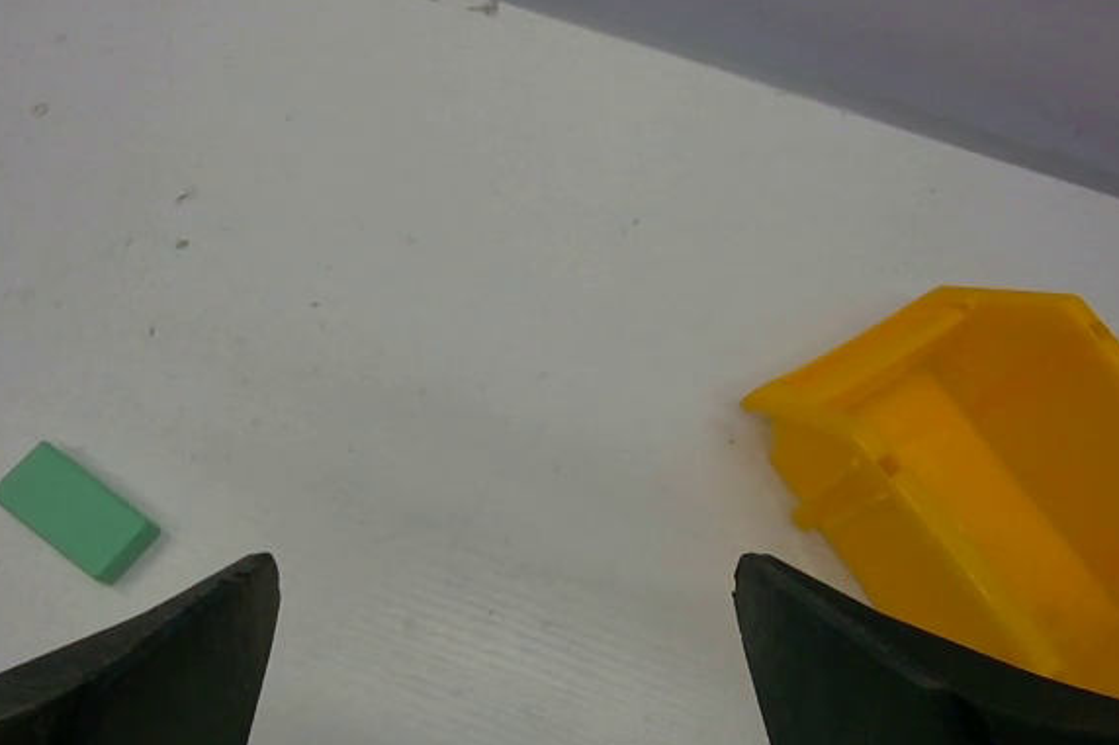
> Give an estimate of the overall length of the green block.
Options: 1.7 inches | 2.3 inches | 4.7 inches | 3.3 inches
2.3 inches
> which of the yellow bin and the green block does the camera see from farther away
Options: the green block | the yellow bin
the yellow bin
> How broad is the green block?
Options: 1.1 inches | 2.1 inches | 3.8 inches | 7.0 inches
1.1 inches
